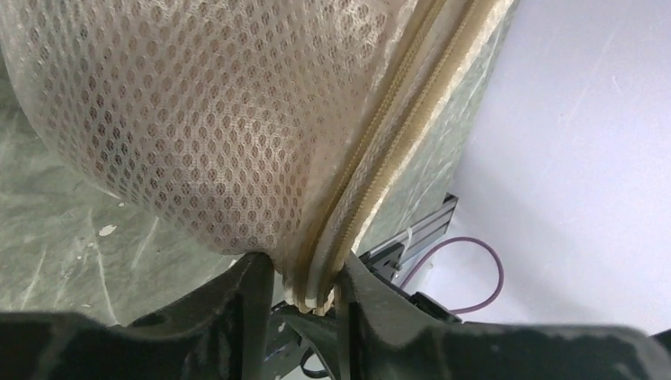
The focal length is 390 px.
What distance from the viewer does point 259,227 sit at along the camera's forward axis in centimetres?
12.2

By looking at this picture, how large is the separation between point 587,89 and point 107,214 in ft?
1.91

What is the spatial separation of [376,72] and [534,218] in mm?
590

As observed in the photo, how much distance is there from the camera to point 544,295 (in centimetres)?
62.2

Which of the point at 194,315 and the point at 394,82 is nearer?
the point at 194,315

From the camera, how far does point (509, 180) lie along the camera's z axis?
61.8 centimetres

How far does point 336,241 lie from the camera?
11.1 cm

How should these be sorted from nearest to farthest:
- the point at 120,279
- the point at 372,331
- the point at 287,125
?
1. the point at 372,331
2. the point at 287,125
3. the point at 120,279

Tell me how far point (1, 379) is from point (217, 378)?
3.9 centimetres

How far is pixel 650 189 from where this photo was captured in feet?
1.67

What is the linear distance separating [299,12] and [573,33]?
0.55 meters

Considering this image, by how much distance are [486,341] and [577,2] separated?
0.62 m

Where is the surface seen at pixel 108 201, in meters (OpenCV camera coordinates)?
(-0.113, 0.006, 0.188)

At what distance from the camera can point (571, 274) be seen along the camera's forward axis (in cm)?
59.1

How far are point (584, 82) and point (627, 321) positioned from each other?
1.112 feet

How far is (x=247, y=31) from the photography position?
0.11 m

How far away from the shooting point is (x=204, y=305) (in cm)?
8.3

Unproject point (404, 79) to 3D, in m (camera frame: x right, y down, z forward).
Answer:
(0.017, -0.027, 0.096)

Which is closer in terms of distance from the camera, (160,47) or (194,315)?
(194,315)

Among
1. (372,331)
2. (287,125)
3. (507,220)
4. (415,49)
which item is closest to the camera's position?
(372,331)

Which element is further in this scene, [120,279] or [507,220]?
[507,220]

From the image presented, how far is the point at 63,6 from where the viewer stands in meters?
0.10

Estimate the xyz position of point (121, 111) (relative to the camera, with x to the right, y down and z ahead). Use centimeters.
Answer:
(-6.1, -2.2, 10.9)
